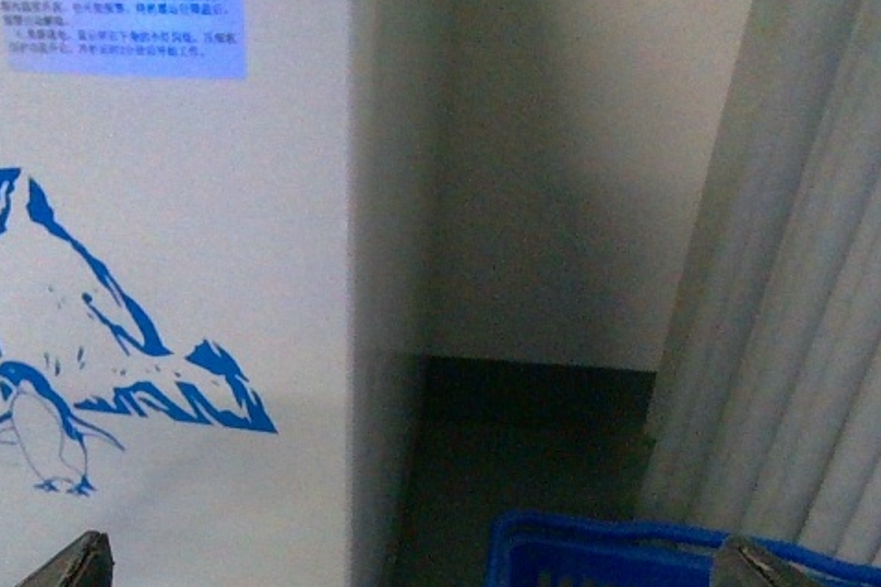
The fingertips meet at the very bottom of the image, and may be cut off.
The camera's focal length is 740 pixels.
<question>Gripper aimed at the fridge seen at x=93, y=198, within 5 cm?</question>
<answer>No</answer>
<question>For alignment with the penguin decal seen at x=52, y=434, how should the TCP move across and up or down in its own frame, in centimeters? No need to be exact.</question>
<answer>Left by 15 cm; down by 12 cm</answer>
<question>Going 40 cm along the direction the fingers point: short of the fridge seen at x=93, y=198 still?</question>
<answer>No</answer>
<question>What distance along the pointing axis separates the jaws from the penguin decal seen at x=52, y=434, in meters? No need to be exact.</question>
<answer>0.22 m</answer>
